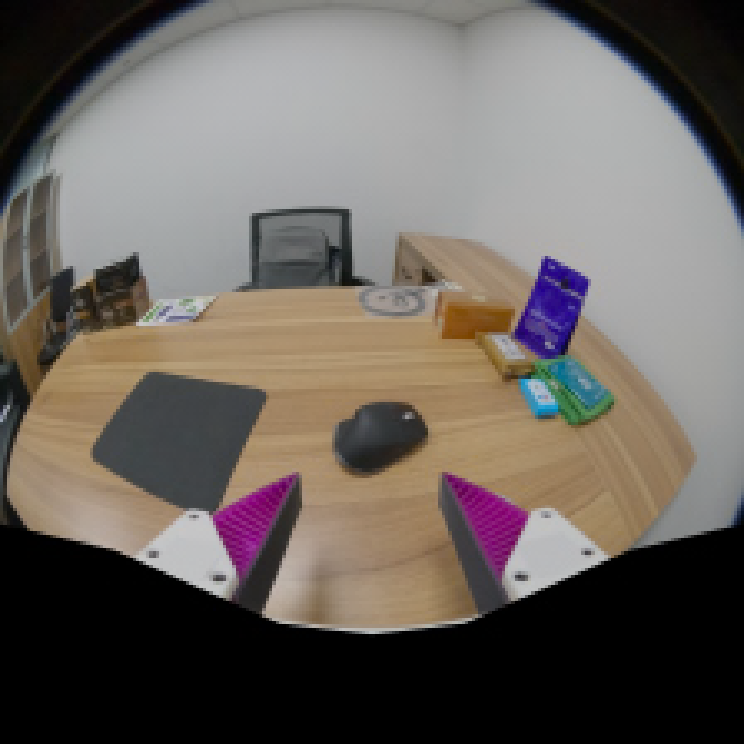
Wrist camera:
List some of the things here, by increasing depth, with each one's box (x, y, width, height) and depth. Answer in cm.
black computer mouse: [335, 402, 93, 73]; 30.9 cm
black mouse pad: [93, 372, 173, 140]; 31.3 cm
green packet: [535, 355, 79, 70]; 39.8 cm
blue small box: [518, 379, 40, 39]; 41.7 cm
purple pouch: [515, 256, 73, 103]; 50.0 cm
brown cardboard box: [435, 289, 80, 50]; 52.7 cm
black mesh office chair: [239, 206, 130, 86]; 100.3 cm
wooden cabinet: [392, 236, 53, 50]; 119.0 cm

